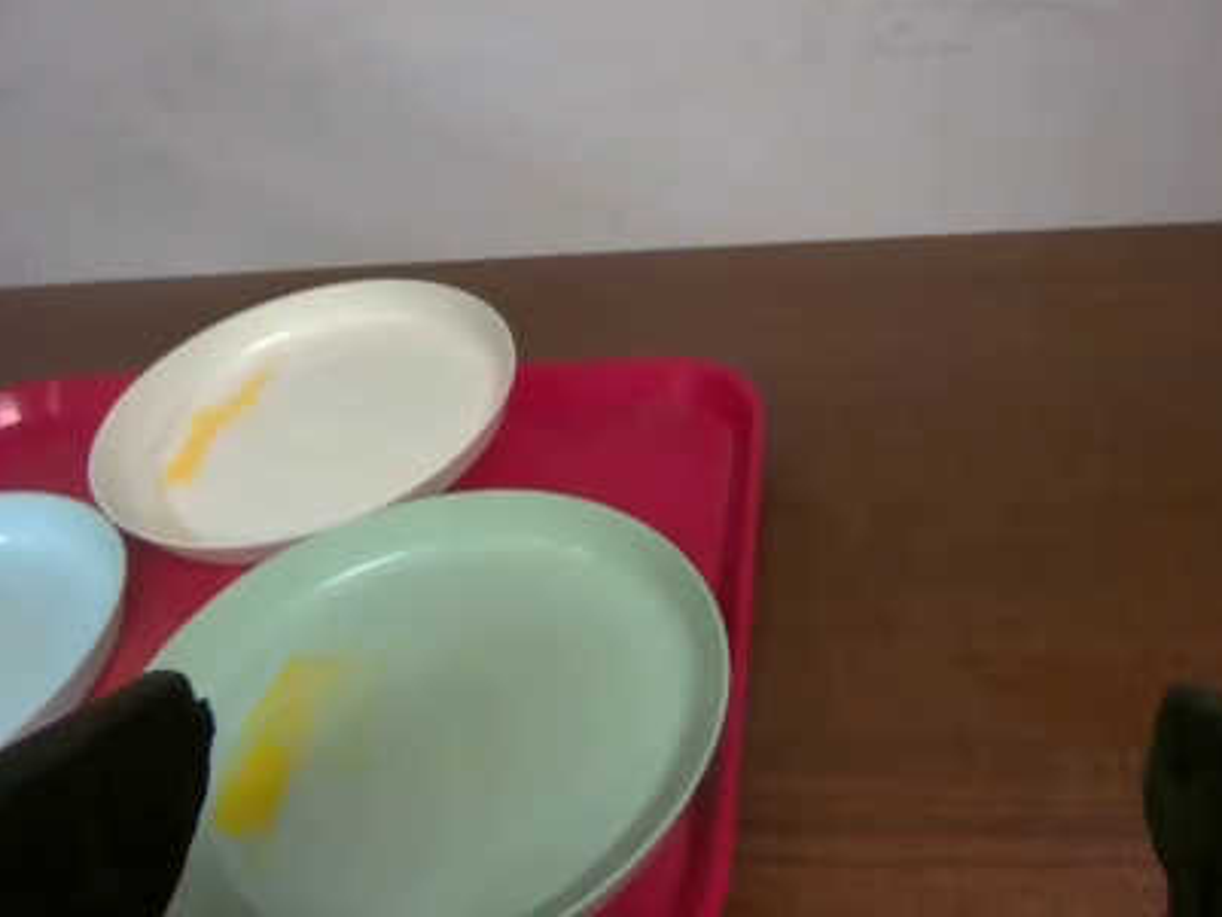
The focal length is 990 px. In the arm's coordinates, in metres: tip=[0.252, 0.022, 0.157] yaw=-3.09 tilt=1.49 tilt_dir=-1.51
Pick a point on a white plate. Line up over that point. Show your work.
White plate: pixel (318, 412)
Where the gripper would land: below the image
Gap right in the image: about -0.186 m
Gap up in the image: about 0.329 m
Image right, in the arm's axes = (cos(yaw), sin(yaw)) = (cos(-3.09), sin(-3.09)) = (-0.999, -0.052)
Image up, in the arm's axes = (-sin(yaw), cos(yaw)) = (0.052, -0.999)
Move = gap right * image right + gap up * image up = -0.186 * (-0.999, -0.052) + 0.329 * (0.052, -0.999) = (0.203, -0.319) m
New position = tip + move = (0.252, 0.022) + (0.203, -0.319) = (0.455, -0.297) m
Distance to move = sqrt(0.203^2 + (-0.319)^2) = 0.378 m
Already lined up (within 0.02 m)? 0.378 >= 0.02, so no
